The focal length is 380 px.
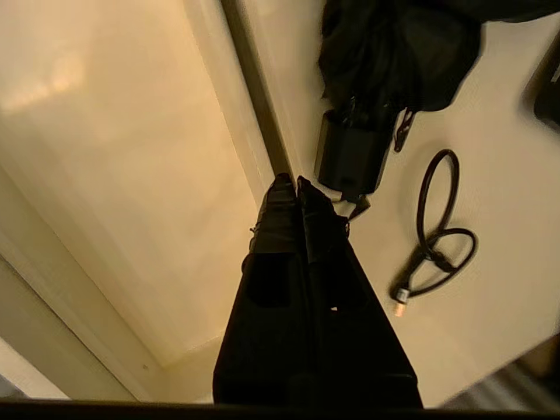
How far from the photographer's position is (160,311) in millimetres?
403

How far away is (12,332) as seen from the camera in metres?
0.225

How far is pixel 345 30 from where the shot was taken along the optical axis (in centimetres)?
17.3

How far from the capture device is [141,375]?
382 millimetres

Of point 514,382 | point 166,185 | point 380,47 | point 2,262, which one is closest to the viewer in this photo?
point 380,47

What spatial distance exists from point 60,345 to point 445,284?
0.329 meters

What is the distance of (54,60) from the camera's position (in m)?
0.257

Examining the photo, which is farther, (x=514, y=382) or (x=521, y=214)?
(x=514, y=382)

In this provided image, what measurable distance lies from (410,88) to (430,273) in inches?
8.23

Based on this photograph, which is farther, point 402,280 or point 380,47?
point 402,280

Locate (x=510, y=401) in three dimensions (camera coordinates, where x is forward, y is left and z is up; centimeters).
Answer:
(65.3, -38.7, -32.3)

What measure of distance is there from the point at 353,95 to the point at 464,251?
22.1 cm

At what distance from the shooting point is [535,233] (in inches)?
15.02

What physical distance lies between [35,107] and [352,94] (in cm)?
23.0

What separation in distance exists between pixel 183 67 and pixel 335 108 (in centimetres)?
15.0

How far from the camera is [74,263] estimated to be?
1.091 ft

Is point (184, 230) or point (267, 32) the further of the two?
point (184, 230)

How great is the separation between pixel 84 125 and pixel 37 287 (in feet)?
0.422

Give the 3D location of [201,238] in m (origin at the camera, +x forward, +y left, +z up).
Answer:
(0.378, 0.080, -0.028)

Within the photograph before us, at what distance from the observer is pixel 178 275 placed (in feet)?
1.278

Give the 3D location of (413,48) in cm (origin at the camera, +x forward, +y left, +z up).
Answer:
(16.0, -5.5, 6.7)

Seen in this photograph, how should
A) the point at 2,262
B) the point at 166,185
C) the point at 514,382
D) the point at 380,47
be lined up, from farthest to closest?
the point at 514,382 > the point at 166,185 > the point at 2,262 > the point at 380,47

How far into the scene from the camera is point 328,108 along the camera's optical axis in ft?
0.714
